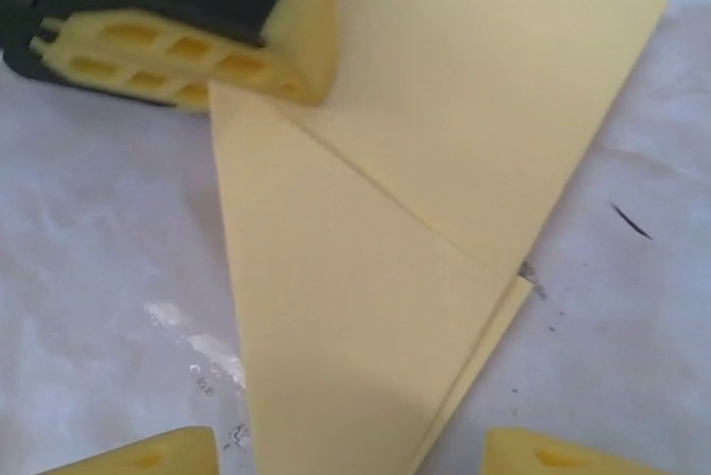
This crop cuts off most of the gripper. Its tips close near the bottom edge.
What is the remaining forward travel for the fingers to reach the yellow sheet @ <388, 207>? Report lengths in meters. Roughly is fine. Approx. 0.08m.
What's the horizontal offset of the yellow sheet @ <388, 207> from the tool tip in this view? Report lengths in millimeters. I'd say 10mm to the right.
